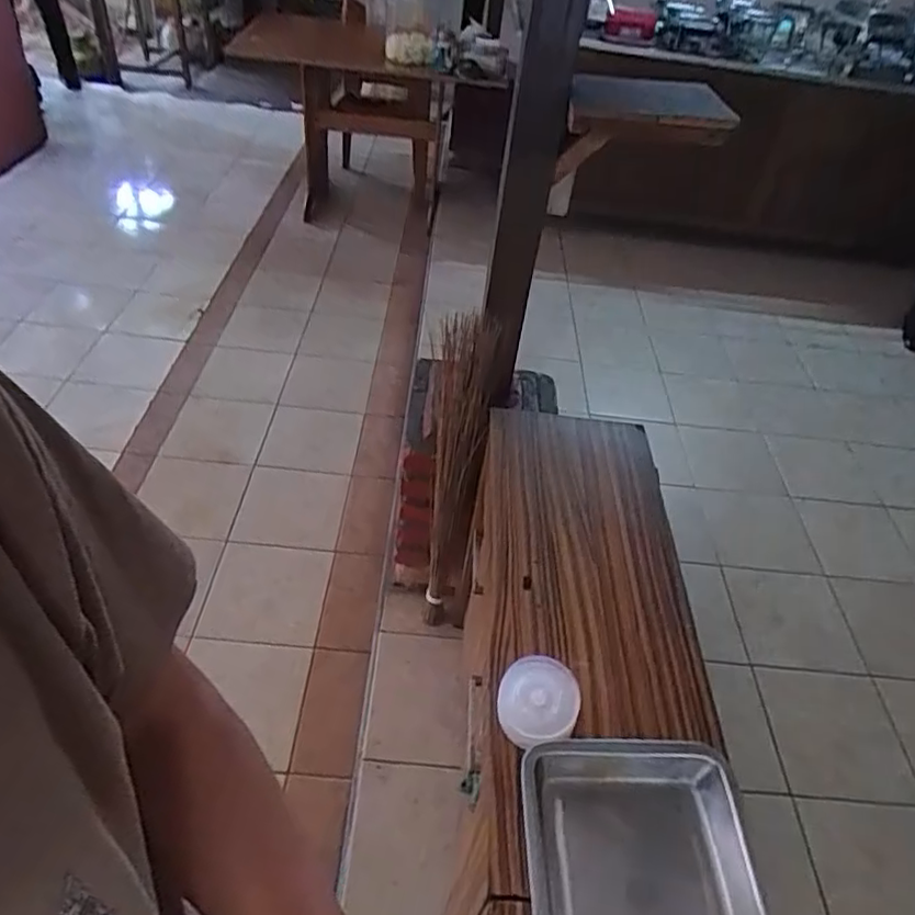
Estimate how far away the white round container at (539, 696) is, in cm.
79.3
